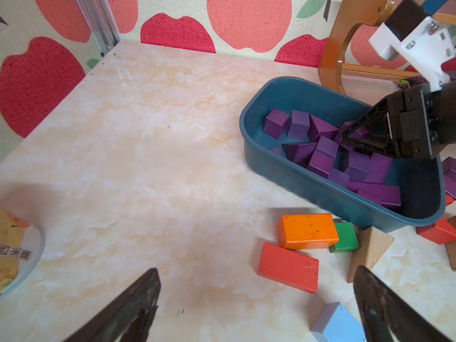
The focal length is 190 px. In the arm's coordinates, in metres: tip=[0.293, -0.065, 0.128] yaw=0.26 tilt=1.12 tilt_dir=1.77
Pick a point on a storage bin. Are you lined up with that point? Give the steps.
Storage bin: at (283, 174)
Where the gripper would land if lowered vertically: (240, 298)
Offset right in the image: about 0.046 m
Offset up in the image: about 0.117 m
Image right, in the arm's axes = (cos(yaw), sin(yaw)) = (cos(0.26), sin(0.26)) = (0.966, 0.257)
Image up, in the arm's axes = (-sin(yaw), cos(yaw)) = (-0.257, 0.966)
Move = offset right * image right + offset up * image up = 0.046 * (0.966, 0.257) + 0.117 * (-0.257, 0.966) = (0.014, 0.125) m
Goal = tip + move = (0.293, -0.065) + (0.014, 0.125) = (0.307, 0.060) m
Distance to move = sqrt(0.014^2 + 0.125^2) = 0.126 m
Lined up (within 0.02 m)? 0.126 >= 0.02, so no
